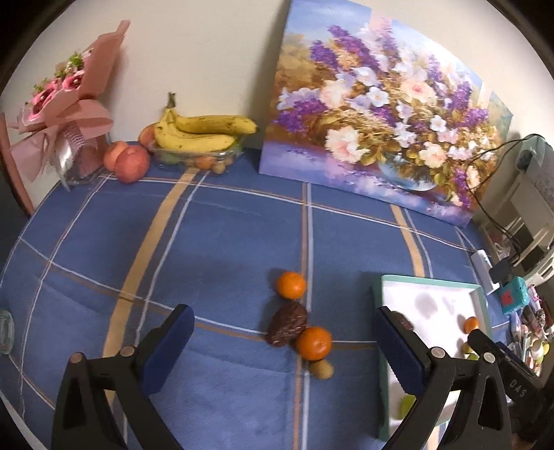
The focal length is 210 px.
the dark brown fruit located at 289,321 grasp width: 3.5 cm.
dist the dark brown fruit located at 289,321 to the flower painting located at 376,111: 37.7 cm.
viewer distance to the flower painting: 30.8 cm.
